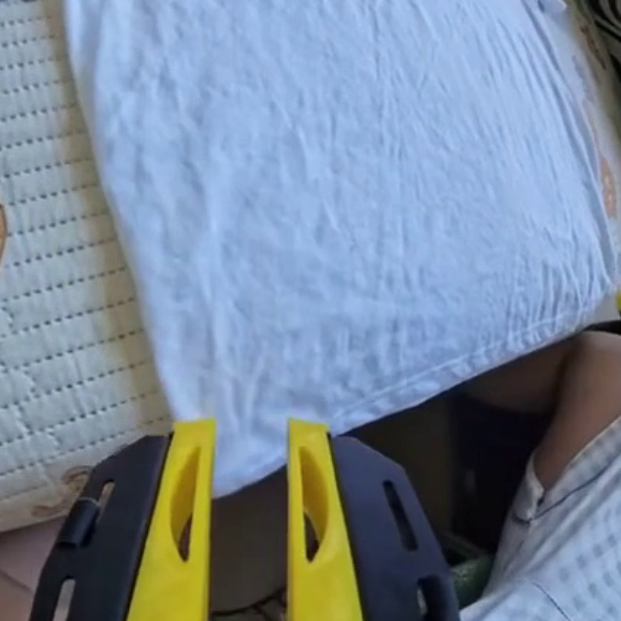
Under 400 millimeters from the camera, the spot at x=331, y=107? Answer yes or no. Yes
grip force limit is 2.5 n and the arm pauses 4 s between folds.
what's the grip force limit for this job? the grip force limit is 2.5 n.
Can you estimate how far the spot at pixel x=389, y=369 is from the spot at x=331, y=107? Tell me briefly. Best guess: 184 millimeters.
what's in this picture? a yellow and black gripper is reaching toward a pale bluish-white cloth spread on a quilted cover, with part of a person at the right.
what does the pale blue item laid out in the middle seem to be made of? it looks like a soft, slightly wrinkled fabric, maybe cotton.
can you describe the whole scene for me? a light bluish-white piece of fabric is laid out over a cream quilted surface with dashed stitching lines. two yellow and black gripper jaws come in from the bottom, on either side of the cloth's lower corner. on the right you can see some of a person's bare skin and light checked clothing.
